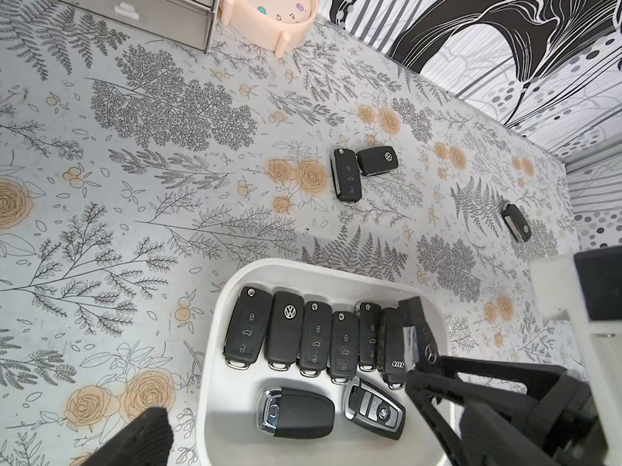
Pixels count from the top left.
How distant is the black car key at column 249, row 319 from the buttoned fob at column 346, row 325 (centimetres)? 10.6 centimetres
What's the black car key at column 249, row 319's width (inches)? 1.3 inches
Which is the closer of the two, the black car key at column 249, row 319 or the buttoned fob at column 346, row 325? the black car key
